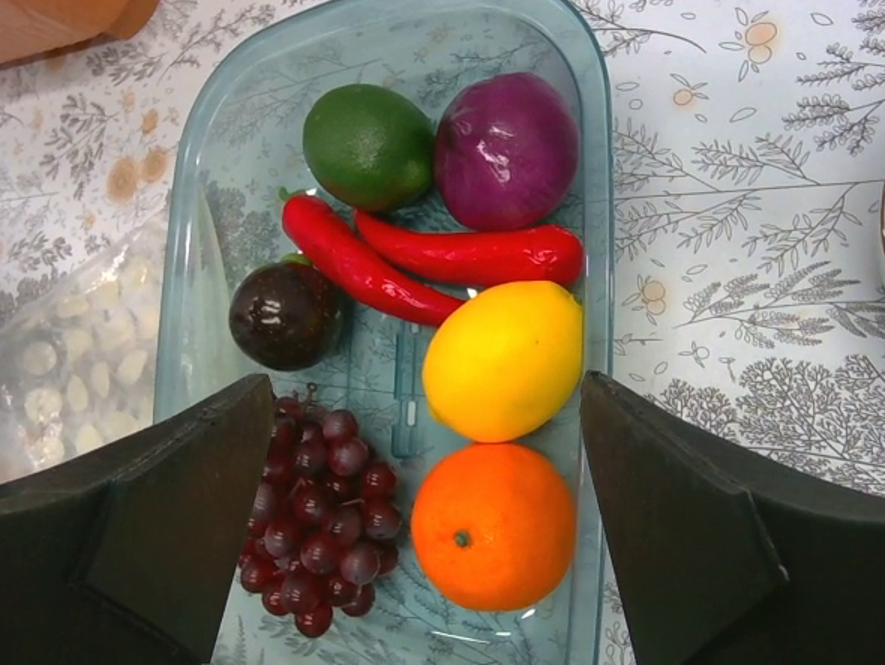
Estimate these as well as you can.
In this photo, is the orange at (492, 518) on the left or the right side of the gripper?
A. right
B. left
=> A
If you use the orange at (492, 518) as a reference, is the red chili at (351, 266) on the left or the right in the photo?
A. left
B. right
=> A
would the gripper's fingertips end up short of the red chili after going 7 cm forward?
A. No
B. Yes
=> B
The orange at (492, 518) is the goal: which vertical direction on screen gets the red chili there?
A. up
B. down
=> B
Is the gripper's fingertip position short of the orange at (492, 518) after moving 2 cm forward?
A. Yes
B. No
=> B
